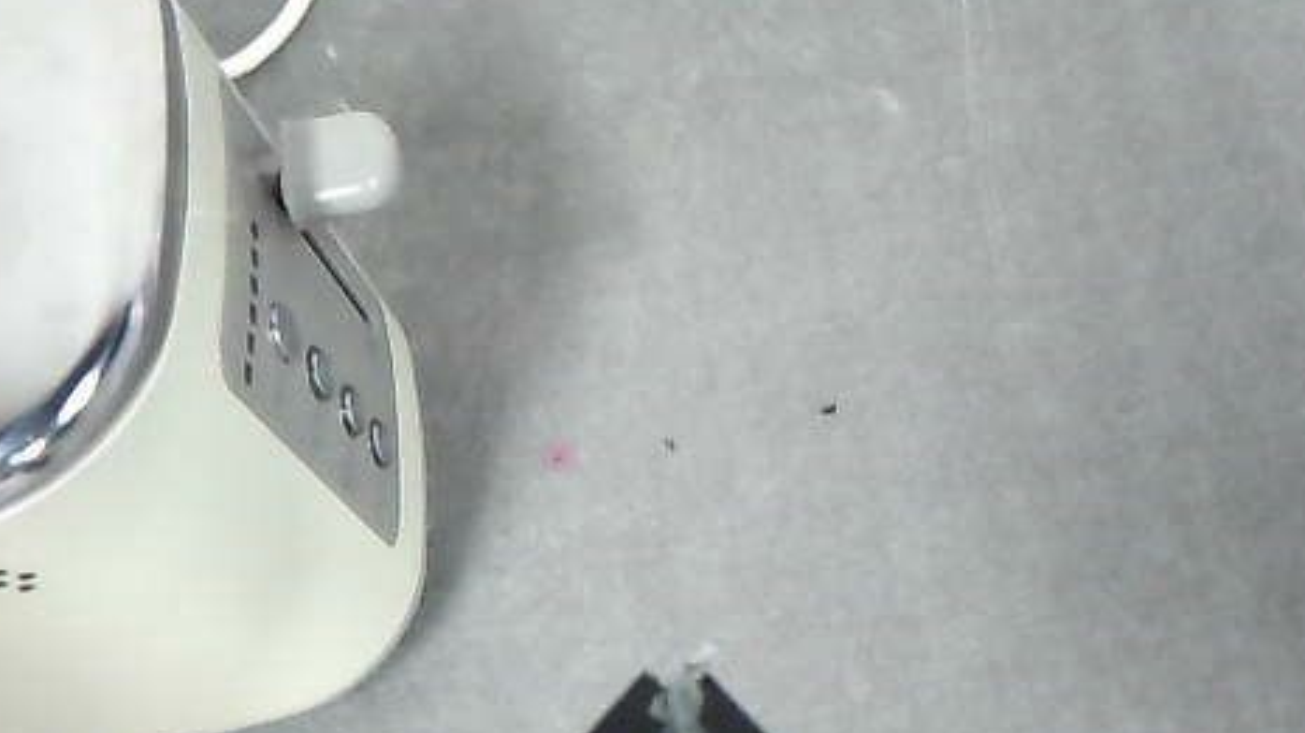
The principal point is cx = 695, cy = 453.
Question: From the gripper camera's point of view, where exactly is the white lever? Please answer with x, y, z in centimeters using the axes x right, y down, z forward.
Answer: -8.5, -7.0, 30.2

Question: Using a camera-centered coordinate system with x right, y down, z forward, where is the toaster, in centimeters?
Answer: -11.5, 0.7, 23.9

